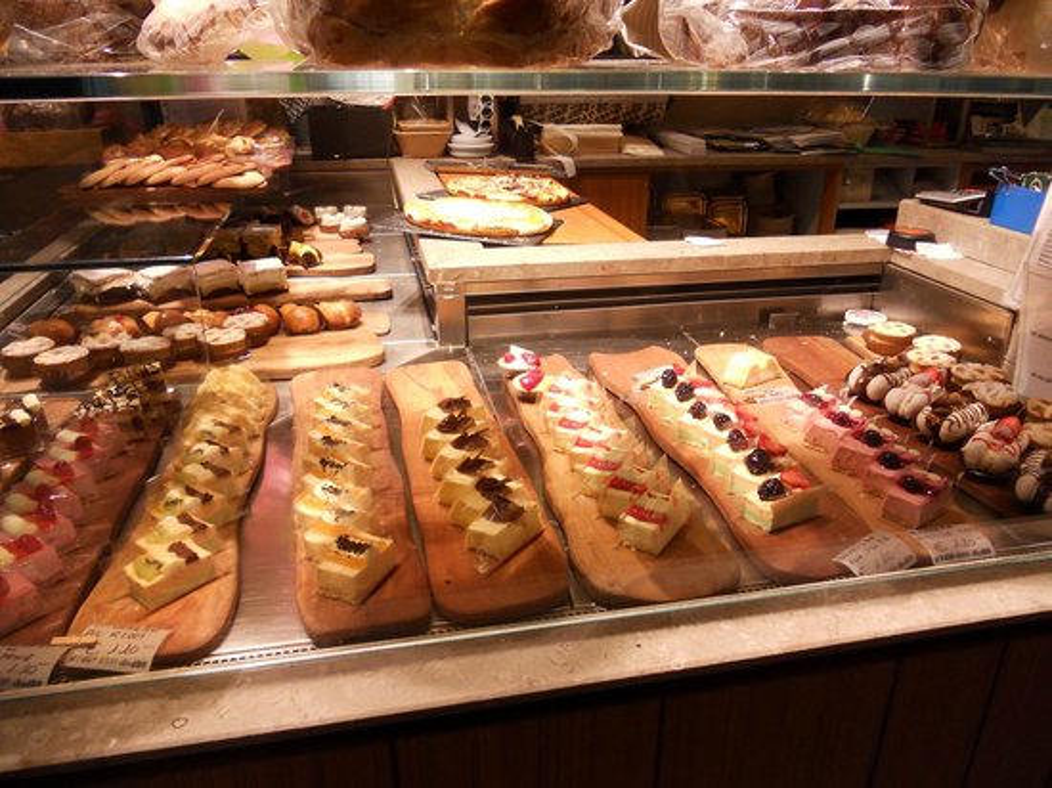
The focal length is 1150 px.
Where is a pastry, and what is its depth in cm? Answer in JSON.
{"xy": [169, 572], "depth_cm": 93.7}
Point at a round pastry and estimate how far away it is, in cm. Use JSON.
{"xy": [995, 448], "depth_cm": 113.0}
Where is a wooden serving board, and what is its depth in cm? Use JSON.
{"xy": [762, 546], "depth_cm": 102.9}
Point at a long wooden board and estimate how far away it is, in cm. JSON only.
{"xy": [813, 454], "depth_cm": 119.4}
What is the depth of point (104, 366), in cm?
122.7
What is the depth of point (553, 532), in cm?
104.3
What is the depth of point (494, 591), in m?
0.959
